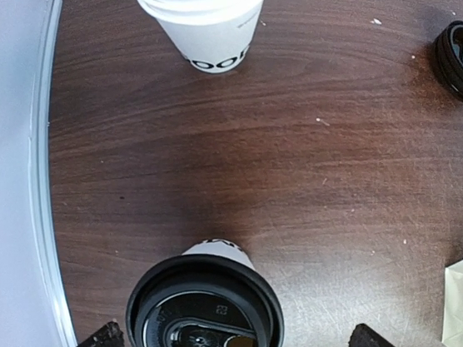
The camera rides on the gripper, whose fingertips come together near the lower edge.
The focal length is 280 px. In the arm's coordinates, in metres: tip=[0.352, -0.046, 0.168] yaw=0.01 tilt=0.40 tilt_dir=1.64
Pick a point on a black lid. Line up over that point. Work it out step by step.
Black lid: pixel (205, 320)
Going straight down, the gripper lands at: (238, 306)
Error right in the picture: about -0.016 m
Error up in the picture: about -0.008 m
Picture right, in the arm's axes = (cos(yaw), sin(yaw)) = (cos(0.01), sin(0.01)) = (1.000, 0.010)
Picture up, in the arm's axes = (-sin(yaw), cos(yaw)) = (-0.010, 1.000)
Move = error right * picture right + error up * picture up = -0.016 * (1.000, 0.010) + (-0.008) * (-0.010, 1.000) = (-0.016, -0.008) m
Goal = tip + move = (0.352, -0.046) + (-0.016, -0.008) = (0.336, -0.054) m
Length of the move = sqrt((-0.016)^2 + (-0.008)^2) = 0.018 m
Lined up before moving (within 0.02 m)? 0.018 < 0.02, so yes
